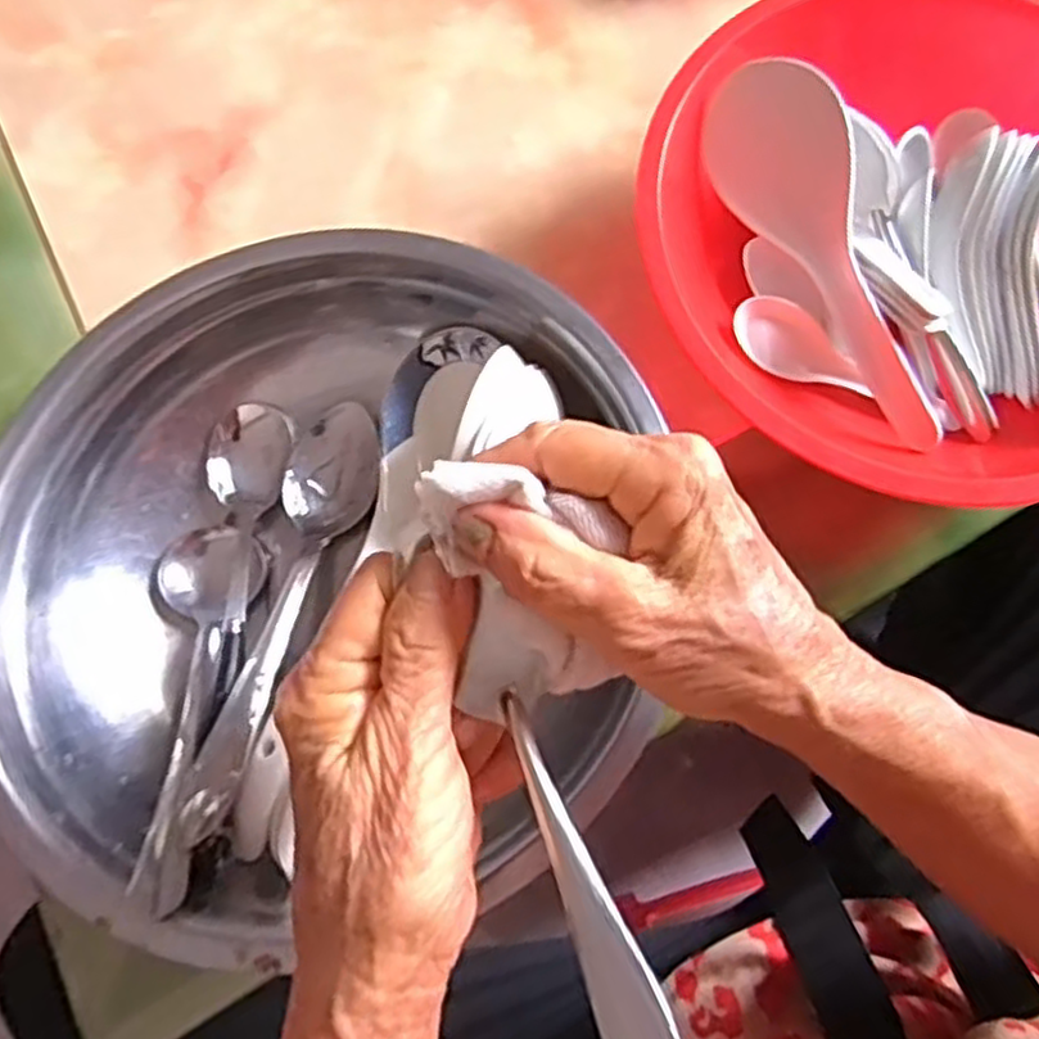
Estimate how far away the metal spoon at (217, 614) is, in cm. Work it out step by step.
Opposite edges: (254, 536), (128, 893)
True size across the line of sight: about 14.6 cm
Size in the image = sqrt((254 - 128)^2 + (893 - 536)^2) = 379 px
Focal length: about 900 px
Distance from the camera = focal length * true size / size in the image = 900 * 14.6 / 379 = 34.7 cm
